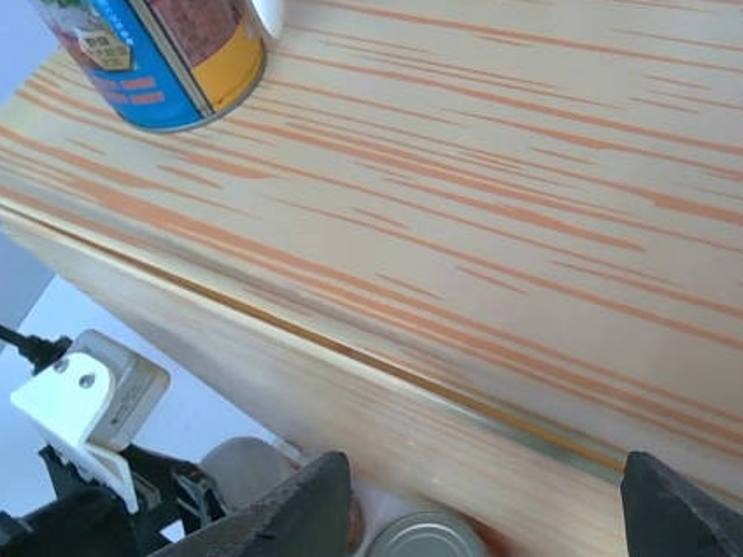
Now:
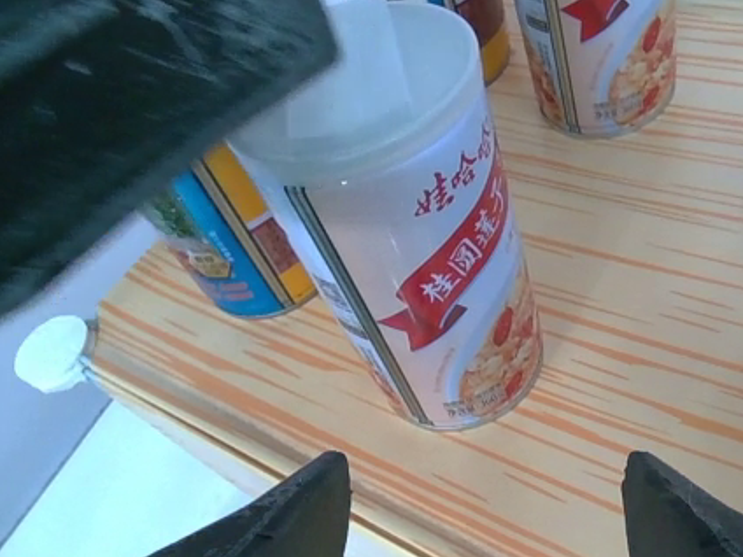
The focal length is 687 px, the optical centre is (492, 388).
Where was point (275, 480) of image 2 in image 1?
[200, 296]
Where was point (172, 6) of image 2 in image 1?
moved
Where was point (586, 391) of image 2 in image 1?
[549, 181]
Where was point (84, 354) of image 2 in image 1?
out of view
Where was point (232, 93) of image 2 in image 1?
moved
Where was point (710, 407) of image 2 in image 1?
[688, 188]
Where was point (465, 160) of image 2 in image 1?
out of view
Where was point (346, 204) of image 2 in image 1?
out of view
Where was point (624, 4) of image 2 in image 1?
out of view
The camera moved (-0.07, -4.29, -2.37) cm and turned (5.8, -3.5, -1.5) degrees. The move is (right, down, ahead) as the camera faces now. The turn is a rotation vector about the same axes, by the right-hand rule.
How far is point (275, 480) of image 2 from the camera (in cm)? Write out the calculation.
Match in image 1: (200, 296)
Lens distortion: small
Without the rotation = (200, 296) rotated by (-5.8, 3.5, 1.5) degrees = (252, 361)
Parallax in y = 361 − 480 = -119 px
Pixels from centre = 361 − 388 = -27 px
Depth = (focal length × move down − pixels from centre × move ahead) ÷ parallax = (687 × (-4.29) − (-27) × (-2.37)) ÷ (-119) = (-2947.23 − 63.99) ÷ (-119) = -3011.22 ÷ (-119) = 25.3 cm
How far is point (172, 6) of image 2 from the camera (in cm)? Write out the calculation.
Match in image 1: it moved, so can't triangulate
Estimated depth ≈ 10.1 cm
